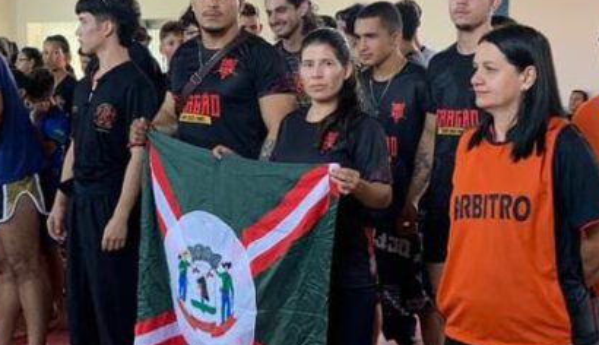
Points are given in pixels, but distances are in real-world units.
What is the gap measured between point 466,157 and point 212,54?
1.34 metres

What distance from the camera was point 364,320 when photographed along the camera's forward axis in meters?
3.53

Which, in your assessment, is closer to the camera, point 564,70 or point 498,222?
point 498,222

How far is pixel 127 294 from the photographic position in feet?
14.6

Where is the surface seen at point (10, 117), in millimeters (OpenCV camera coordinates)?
(-1214, -229, 4912)

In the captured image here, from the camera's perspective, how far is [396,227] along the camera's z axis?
4333 millimetres

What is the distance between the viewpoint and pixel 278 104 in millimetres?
3891

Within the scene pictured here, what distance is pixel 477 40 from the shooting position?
161 inches

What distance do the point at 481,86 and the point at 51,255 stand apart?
3.14 m

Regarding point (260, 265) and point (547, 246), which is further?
point (260, 265)

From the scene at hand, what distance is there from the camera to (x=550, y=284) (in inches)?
109

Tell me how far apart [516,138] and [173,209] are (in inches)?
61.7

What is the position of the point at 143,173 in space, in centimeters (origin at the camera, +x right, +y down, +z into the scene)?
(-55, 0, 416)

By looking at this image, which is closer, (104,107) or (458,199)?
(458,199)

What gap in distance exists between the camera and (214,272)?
12.7 ft

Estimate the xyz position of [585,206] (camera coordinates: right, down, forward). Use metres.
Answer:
(0.67, 0.08, 2.73)

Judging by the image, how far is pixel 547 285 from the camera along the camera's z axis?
9.10 feet

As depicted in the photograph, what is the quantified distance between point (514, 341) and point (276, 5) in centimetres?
258

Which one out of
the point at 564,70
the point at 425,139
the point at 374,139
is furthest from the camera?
the point at 564,70

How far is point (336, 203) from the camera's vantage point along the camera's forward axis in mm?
3430

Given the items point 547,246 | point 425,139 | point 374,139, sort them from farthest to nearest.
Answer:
point 425,139, point 374,139, point 547,246

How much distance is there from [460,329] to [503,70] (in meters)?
0.65

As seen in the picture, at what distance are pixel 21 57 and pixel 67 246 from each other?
189 inches
